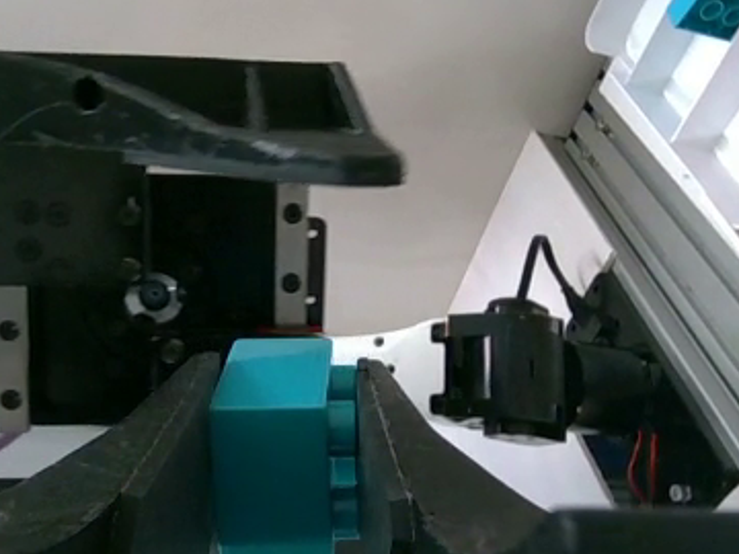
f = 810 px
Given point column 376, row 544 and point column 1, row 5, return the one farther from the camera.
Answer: point column 1, row 5
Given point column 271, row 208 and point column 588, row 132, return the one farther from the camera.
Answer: point column 588, row 132
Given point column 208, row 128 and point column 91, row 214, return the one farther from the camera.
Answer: point column 91, row 214
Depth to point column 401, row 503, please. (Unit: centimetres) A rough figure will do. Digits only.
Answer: 8
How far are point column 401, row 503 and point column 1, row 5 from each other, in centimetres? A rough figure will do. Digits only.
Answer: 68
